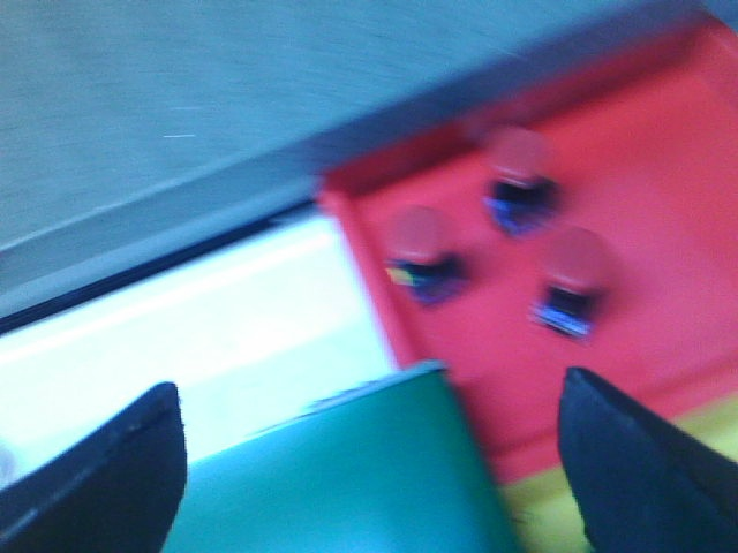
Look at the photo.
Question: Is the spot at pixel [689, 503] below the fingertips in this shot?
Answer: Yes.

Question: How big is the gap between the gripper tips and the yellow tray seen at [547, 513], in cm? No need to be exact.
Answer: The yellow tray seen at [547, 513] lies roughly 24 cm from the fingertips.

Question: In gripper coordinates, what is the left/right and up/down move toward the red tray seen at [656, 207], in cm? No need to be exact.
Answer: The alignment correction needed for the red tray seen at [656, 207] in the end effector's frame is 20 cm right and 3 cm down.

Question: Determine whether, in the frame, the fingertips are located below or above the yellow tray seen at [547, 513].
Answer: In the frame, the fingertips are above the yellow tray seen at [547, 513].

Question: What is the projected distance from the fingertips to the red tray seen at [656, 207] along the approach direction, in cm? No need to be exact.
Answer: The approach depth from the fingertips to the red tray seen at [656, 207] is about 27 cm.

